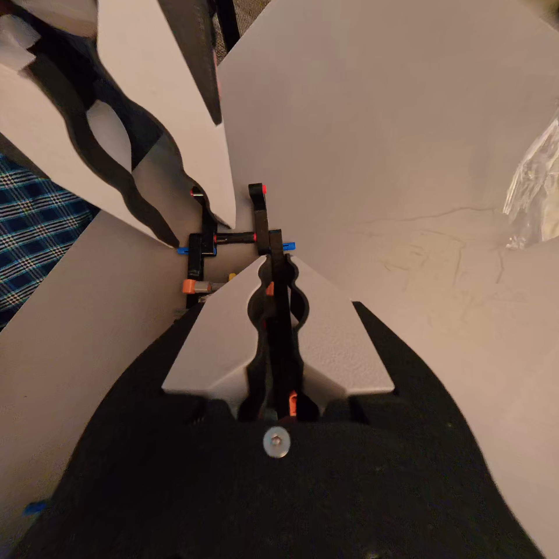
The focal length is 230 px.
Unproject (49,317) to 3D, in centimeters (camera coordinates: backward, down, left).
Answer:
(-16.0, 2.6, 15.6)

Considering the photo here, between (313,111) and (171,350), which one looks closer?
(171,350)

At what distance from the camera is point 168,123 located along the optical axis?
0.091 meters

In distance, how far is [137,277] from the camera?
159 mm

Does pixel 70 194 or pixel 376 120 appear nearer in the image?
pixel 376 120

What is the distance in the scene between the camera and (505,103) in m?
0.152

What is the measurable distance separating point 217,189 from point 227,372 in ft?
0.294

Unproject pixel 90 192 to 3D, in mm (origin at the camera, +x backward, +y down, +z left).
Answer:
(-107, -40, 86)

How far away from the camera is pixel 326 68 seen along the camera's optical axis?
0.513 ft

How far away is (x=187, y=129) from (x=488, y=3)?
219mm

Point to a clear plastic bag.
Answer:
(538, 187)

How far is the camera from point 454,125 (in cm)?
15.3

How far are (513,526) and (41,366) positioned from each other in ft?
0.772

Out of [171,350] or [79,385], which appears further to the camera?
[79,385]

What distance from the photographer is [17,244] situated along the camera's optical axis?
18.5cm

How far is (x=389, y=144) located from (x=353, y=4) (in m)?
0.097

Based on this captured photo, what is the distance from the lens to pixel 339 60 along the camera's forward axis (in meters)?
0.156

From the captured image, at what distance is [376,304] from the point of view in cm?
15.4
